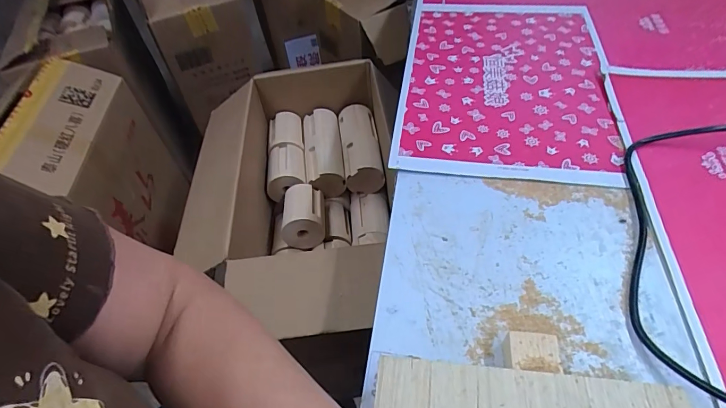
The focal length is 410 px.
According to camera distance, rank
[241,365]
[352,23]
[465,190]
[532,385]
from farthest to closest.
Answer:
[352,23], [465,190], [532,385], [241,365]

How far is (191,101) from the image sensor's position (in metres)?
1.266

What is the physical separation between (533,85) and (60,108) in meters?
0.828

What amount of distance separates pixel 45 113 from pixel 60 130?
0.165ft

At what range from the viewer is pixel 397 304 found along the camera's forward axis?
0.370 meters

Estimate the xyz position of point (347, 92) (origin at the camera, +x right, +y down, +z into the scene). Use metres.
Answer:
(-0.034, -0.244, 0.905)

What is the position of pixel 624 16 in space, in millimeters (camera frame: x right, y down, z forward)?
(439, -315, 693)

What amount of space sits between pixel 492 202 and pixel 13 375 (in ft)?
1.312

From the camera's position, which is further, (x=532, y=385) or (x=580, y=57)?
(x=580, y=57)

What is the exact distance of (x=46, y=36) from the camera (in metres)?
1.128

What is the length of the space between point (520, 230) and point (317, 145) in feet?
1.781

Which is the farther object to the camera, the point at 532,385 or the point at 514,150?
the point at 514,150

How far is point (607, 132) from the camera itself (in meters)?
0.503

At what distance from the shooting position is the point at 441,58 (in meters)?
0.627

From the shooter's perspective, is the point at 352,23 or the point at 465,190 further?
the point at 352,23

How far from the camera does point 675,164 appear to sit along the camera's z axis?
0.456m

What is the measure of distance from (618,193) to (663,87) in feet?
0.737

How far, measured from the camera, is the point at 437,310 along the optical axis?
36.2 centimetres

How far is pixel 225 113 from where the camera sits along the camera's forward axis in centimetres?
94.1

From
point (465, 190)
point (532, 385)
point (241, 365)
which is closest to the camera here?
point (241, 365)

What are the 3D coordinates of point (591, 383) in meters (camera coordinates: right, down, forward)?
(0.161, 0.126, 0.289)

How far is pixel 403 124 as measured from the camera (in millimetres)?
518

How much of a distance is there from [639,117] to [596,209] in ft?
0.556
